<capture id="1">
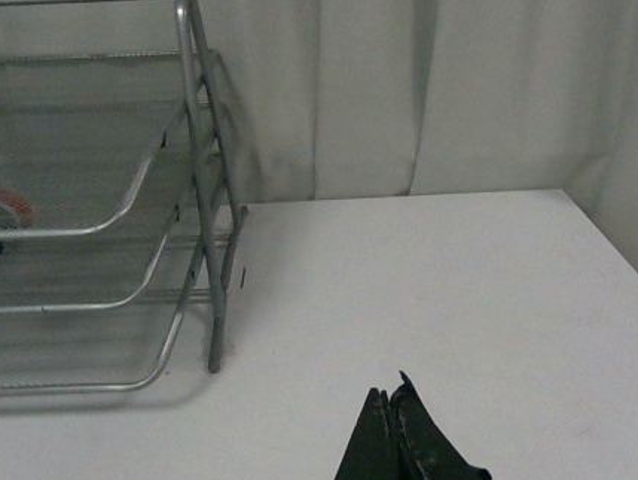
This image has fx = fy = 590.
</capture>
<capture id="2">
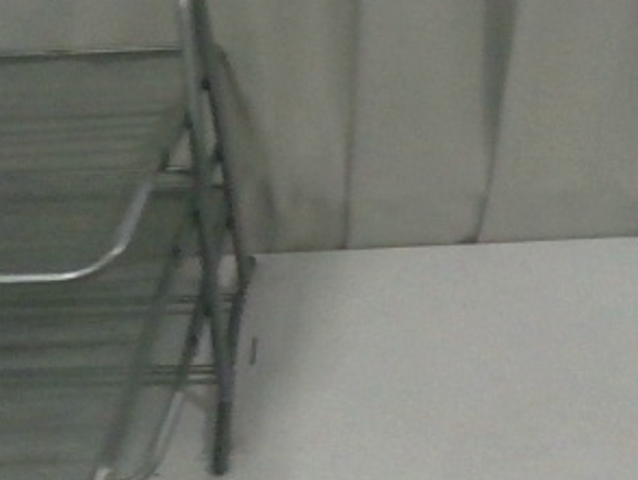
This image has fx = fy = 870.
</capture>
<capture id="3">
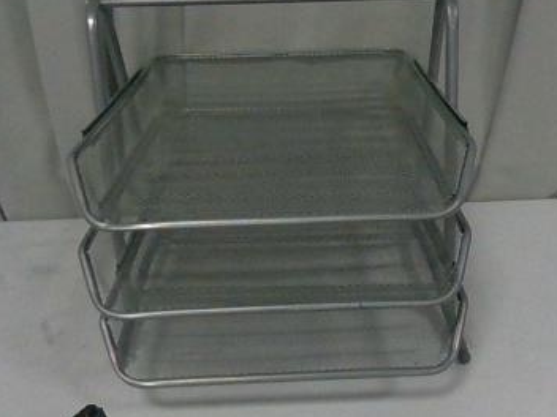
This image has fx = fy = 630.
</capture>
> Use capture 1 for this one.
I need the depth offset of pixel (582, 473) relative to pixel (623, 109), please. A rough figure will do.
around -275 mm
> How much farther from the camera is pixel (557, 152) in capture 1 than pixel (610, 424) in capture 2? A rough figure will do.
154 mm
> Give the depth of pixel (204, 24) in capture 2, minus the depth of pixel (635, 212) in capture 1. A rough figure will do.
-175 mm
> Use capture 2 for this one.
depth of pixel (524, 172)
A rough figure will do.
around 705 mm
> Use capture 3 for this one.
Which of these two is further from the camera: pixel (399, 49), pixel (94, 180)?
pixel (399, 49)
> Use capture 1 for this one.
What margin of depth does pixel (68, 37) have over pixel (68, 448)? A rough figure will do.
around 188 mm
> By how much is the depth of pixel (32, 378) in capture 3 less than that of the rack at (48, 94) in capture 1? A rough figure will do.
113 mm
